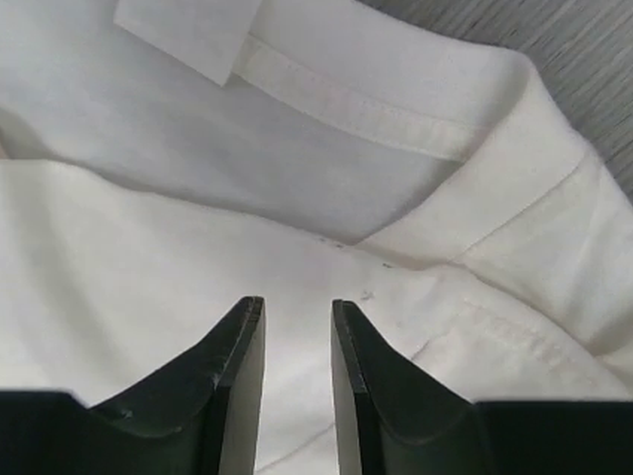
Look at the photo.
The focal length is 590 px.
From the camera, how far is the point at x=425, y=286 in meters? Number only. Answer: 0.170
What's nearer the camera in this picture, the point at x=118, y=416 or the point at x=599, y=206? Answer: point at x=118, y=416
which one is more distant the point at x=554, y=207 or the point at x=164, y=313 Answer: point at x=164, y=313
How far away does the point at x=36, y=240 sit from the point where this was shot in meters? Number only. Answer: 0.184
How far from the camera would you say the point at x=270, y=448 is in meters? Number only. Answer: 0.205
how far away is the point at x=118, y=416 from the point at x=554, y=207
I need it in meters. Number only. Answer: 0.128
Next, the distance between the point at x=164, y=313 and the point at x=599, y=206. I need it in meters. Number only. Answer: 0.134
